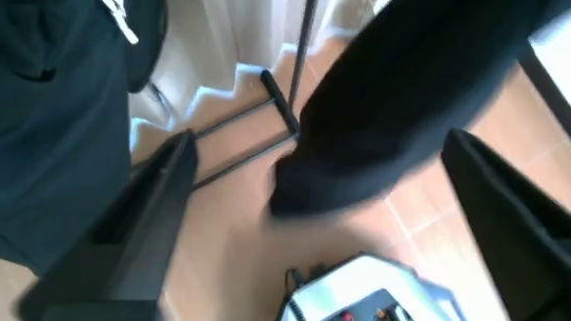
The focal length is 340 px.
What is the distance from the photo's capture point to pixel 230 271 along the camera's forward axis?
1.205 meters

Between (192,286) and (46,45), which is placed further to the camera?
(192,286)

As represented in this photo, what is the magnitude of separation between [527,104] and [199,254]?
1.428m

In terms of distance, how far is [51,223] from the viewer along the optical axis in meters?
0.436

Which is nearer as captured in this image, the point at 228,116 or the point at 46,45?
the point at 46,45

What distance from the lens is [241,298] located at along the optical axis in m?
1.187

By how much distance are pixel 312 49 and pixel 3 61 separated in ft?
3.844

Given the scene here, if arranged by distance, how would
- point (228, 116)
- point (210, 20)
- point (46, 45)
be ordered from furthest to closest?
1. point (228, 116)
2. point (210, 20)
3. point (46, 45)

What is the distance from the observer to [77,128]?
1.420 feet

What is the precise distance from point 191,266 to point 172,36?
29.72 inches

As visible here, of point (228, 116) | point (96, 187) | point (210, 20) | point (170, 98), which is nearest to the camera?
point (96, 187)

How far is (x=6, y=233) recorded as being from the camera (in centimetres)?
38.5

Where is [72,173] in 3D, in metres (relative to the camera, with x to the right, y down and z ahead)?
(-0.265, 0.015, 0.436)

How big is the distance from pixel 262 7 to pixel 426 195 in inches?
34.67

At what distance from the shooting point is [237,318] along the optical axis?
3.854ft

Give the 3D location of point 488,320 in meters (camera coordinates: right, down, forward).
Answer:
(0.711, 0.560, 1.183)

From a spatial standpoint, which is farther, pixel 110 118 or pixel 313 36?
pixel 313 36

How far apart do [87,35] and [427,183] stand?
3.906 ft

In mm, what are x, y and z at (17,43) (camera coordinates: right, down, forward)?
(-228, -100, 297)

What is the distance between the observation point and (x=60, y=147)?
40.8cm

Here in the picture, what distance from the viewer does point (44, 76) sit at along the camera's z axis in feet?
1.119

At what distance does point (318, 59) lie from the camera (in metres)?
1.379

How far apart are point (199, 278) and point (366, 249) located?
1.942 feet
